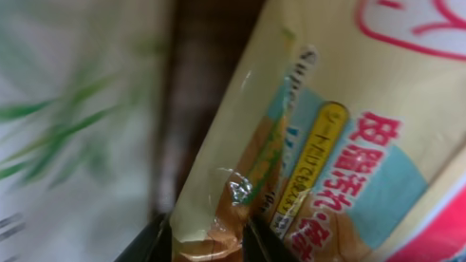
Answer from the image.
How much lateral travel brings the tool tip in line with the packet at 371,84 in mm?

Right: 46 mm

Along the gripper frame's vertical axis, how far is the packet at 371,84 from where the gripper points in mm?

Up: 45 mm

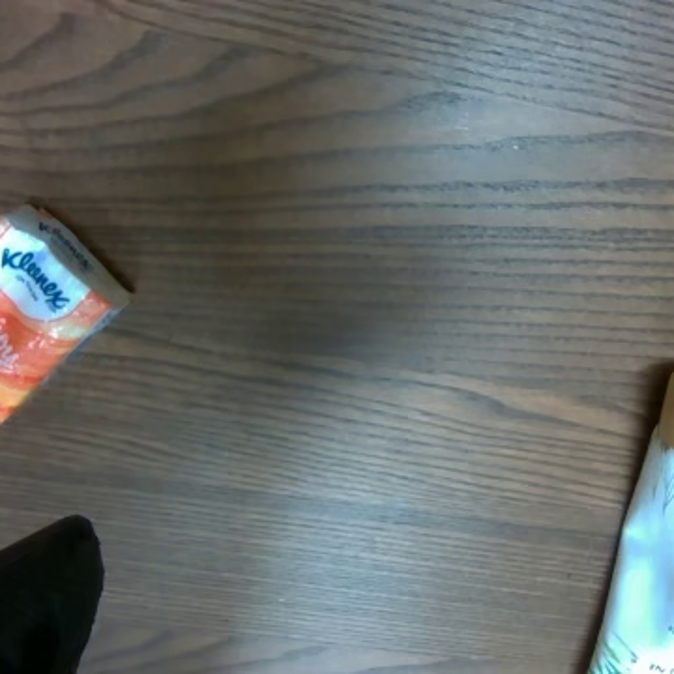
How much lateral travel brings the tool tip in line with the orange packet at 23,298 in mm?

Left: 147 mm

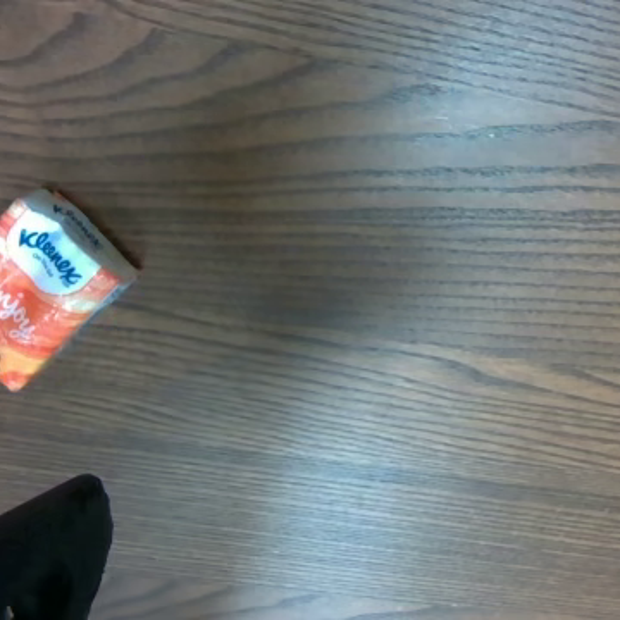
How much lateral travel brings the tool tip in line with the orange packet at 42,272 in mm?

Left: 146 mm

